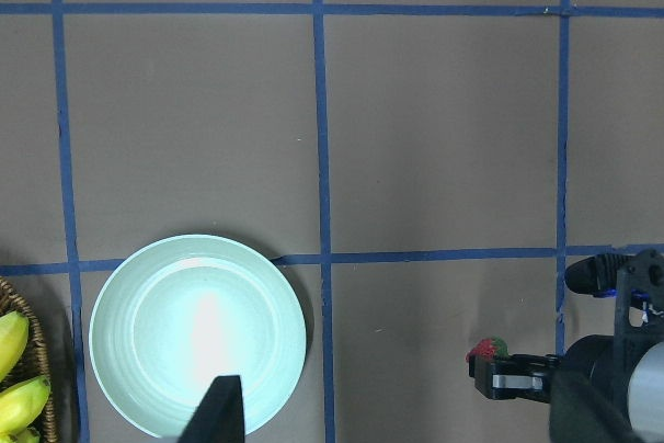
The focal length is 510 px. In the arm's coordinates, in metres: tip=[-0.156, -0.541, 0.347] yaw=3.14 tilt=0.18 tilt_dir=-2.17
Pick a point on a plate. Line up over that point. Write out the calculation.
Plate: at (195, 307)
Spot straight below the gripper: (344, 281)
Gap right in the picture ≈ -0.143 m
Gap up in the picture ≈ -0.022 m
Picture right, in the arm's axes = (cos(yaw), sin(yaw)) = (cos(3.14), sin(3.14)) = (-1.000, 0.002)
Picture up, in the arm's axes = (-sin(yaw), cos(yaw)) = (-0.002, -1.000)
Move = gap right × picture right + gap up × picture up = -0.143 × (-1.000, 0.002) + (-0.022) × (-0.002, -1.000) = (0.143, 0.022) m
New position = tip + move = (-0.156, -0.541) + (0.143, 0.022) = (-0.013, -0.519) m
Distance to move = √(0.143² + 0.022²) = 0.145 m
Already lined up (within 0.02 m)? 0.145 ≥ 0.02, so no
